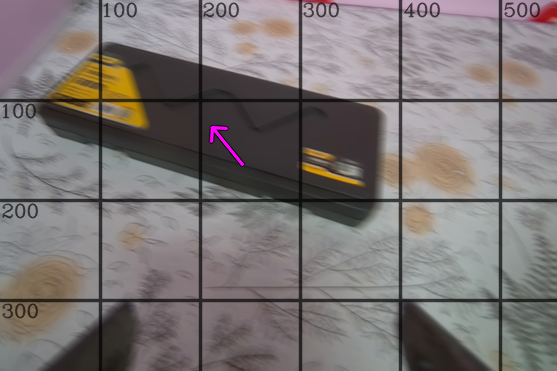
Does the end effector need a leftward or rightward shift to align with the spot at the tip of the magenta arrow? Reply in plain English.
Aligning the TCP with the spot at the tip of the magenta arrow requires a shift to the left.
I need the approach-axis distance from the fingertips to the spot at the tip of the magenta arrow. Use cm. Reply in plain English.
For the fingertips to be even with the spot at the tip of the magenta arrow, the arm must advance 11.6 centimetres.
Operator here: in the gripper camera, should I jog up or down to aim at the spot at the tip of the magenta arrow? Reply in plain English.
As shown by the wrist cam, the gripper reaches the spot at the tip of the magenta arrow in aim by moving up.
